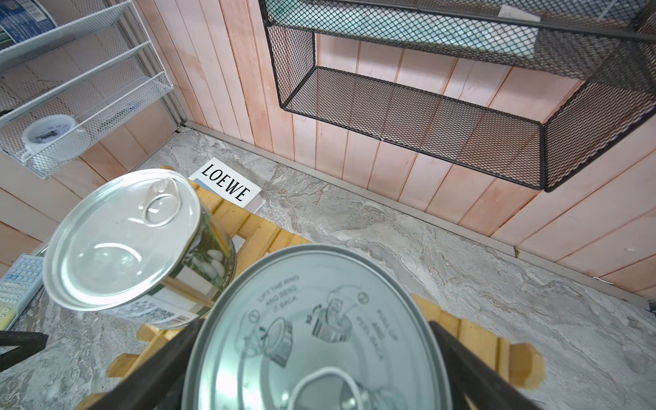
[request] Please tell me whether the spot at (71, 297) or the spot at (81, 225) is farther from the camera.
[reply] The spot at (81, 225)
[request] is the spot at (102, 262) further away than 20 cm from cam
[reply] No
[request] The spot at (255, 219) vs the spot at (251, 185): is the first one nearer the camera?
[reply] Yes
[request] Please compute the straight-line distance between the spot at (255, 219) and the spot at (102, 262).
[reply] ~10 cm
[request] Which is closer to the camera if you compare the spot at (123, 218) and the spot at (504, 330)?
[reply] The spot at (123, 218)
